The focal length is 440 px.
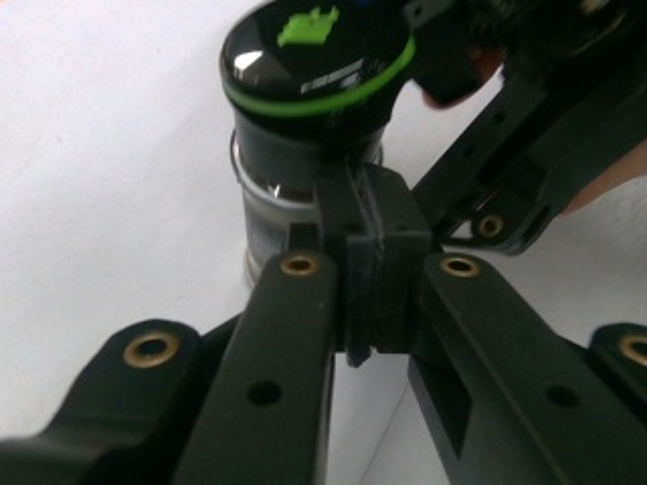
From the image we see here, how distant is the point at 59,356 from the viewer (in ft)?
0.53

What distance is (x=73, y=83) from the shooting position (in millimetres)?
228

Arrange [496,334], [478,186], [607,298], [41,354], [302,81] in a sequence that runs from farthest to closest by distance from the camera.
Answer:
[607,298] > [41,354] > [478,186] > [302,81] > [496,334]

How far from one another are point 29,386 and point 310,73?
0.15 m

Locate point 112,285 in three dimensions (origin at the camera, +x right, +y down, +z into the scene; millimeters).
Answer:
(-85, 18, 177)

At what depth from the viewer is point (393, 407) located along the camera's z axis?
163mm

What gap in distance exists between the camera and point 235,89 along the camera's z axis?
0.290 ft

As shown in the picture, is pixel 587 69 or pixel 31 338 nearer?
pixel 587 69

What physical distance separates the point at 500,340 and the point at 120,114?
0.22 meters

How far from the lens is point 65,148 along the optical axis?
0.21 m

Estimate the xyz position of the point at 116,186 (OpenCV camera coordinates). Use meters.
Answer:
(-0.095, -0.025, 0.200)

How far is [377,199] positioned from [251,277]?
0.308ft

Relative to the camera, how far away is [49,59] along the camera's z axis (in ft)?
0.77

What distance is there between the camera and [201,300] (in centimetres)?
17.7

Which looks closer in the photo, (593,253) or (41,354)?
(41,354)

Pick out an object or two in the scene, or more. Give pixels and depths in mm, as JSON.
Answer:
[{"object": "small bottle", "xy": [288, 199], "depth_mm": 107}, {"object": "black cap", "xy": [318, 47], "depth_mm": 89}]

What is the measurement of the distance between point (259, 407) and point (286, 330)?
15mm

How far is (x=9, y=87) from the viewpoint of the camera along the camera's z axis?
0.22 meters
